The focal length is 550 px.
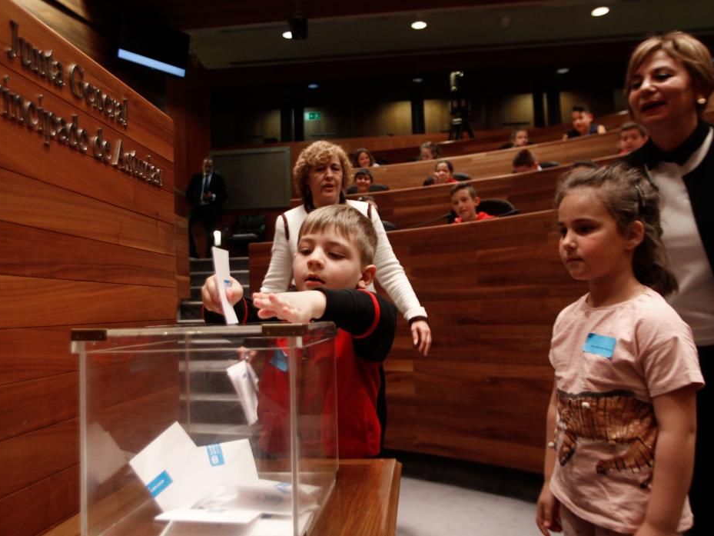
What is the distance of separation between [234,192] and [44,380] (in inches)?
253

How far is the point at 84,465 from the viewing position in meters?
0.39

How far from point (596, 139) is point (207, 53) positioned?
191 inches

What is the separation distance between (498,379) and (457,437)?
0.28 m

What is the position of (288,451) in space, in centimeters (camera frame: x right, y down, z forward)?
(-5, 13, 38)

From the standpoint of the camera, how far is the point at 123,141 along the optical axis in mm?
994

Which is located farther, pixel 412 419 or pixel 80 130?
pixel 412 419

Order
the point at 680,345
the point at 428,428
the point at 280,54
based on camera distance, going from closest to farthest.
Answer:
the point at 680,345 → the point at 428,428 → the point at 280,54

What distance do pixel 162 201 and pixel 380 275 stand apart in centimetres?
54

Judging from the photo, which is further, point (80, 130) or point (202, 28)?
point (202, 28)

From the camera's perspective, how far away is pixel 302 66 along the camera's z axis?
23.9 feet

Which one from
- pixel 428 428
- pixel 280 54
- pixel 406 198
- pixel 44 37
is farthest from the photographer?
pixel 280 54

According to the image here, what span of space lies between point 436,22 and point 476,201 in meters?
4.32

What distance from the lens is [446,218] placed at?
3.28 meters

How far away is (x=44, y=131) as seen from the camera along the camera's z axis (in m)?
0.79

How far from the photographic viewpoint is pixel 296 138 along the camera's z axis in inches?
309

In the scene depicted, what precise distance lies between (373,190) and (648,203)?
11.6 feet

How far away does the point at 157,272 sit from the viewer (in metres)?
1.13

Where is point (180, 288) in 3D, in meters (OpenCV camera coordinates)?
(-1.23, 0.14, 3.79)

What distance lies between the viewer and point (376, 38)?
6.65 meters

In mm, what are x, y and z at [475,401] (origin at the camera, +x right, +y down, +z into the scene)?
(408, 462, 1897)

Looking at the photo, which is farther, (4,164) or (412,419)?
(412,419)

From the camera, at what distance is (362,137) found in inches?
312
